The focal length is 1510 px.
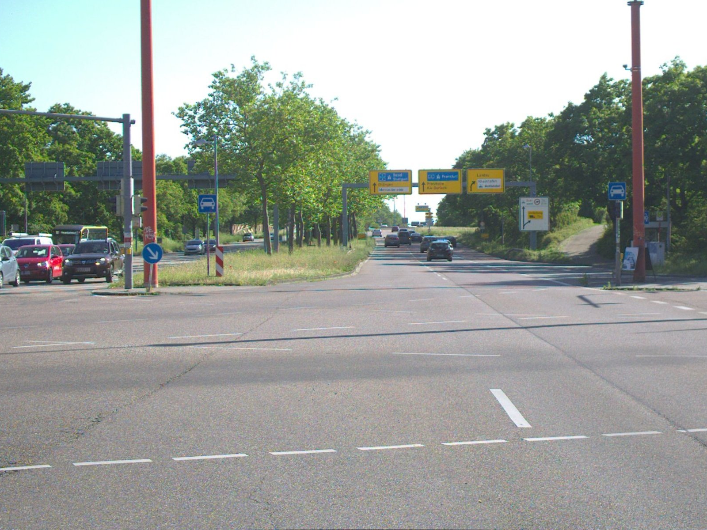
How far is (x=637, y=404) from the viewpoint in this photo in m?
14.3

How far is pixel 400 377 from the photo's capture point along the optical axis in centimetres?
1691

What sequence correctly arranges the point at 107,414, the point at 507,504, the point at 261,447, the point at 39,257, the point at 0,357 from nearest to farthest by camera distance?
the point at 507,504
the point at 261,447
the point at 107,414
the point at 0,357
the point at 39,257

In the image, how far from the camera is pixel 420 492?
9482 mm

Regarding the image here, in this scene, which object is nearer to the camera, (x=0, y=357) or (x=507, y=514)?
(x=507, y=514)

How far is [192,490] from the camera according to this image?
9652 millimetres

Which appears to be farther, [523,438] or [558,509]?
[523,438]

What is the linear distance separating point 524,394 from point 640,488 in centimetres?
551

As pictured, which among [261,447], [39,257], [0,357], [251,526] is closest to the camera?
[251,526]

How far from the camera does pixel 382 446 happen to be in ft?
37.8

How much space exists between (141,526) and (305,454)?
3.01 metres

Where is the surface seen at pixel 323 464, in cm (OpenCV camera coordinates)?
(-21, 140, 1064)

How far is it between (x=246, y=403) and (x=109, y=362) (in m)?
5.13

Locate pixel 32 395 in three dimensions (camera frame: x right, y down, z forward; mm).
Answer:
(-3163, 1284, 14965)

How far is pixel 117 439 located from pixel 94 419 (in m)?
1.25

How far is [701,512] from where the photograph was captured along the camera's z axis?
8.91m

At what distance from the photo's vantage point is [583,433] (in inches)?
487

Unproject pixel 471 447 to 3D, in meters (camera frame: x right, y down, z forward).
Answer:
(0.90, 1.38, 11.50)

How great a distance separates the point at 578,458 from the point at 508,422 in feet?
6.38

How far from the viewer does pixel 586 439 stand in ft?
39.1

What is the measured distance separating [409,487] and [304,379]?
7.00 m

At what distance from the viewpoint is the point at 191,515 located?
28.7 feet

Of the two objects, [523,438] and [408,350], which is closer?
[523,438]
